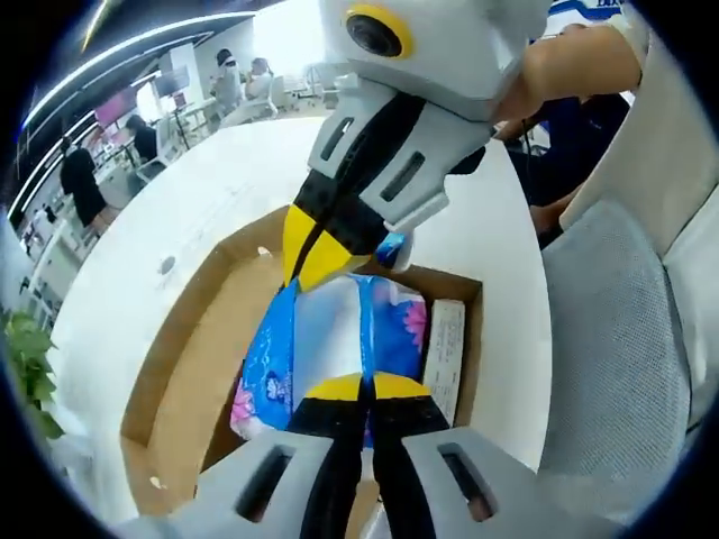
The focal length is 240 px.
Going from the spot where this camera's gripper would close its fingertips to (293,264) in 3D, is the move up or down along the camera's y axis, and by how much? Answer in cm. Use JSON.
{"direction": "up", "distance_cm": 5.2}

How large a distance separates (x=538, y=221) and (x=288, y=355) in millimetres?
754

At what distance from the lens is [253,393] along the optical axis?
0.348 ft

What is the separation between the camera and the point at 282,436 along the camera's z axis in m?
0.053

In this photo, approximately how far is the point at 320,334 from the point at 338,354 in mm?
16

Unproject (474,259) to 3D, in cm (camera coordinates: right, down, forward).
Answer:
(14.5, -1.0, 30.1)

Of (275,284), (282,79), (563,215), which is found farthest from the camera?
(282,79)

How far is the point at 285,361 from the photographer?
0.361 feet

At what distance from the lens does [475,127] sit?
3.18 inches

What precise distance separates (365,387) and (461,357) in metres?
0.095

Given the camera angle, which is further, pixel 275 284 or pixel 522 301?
pixel 522 301

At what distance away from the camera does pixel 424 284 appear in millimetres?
192

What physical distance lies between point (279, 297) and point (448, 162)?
0.371 feet

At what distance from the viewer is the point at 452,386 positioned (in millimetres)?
149

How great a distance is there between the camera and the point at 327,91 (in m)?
2.024

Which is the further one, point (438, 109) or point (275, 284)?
point (275, 284)

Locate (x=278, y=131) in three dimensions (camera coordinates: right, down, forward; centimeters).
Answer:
(-29.8, -44.8, 65.1)

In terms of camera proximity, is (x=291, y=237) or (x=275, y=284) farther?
(x=275, y=284)

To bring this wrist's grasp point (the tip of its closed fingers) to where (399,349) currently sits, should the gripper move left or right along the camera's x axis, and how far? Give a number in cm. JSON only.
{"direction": "right", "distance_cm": 2.2}

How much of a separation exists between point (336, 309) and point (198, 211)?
0.455 meters

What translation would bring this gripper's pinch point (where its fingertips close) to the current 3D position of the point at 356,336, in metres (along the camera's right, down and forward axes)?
(-0.004, -0.012, 0.005)

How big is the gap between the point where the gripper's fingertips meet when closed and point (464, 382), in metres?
0.082

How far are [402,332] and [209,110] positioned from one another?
13.607 feet

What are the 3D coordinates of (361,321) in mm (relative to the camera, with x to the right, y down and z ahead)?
(-4, 31, 132)

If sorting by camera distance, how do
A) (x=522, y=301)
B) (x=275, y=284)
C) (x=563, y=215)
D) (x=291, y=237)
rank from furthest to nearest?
(x=563, y=215) > (x=522, y=301) > (x=275, y=284) > (x=291, y=237)

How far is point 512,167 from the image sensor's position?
479mm

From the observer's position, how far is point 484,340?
0.231 metres
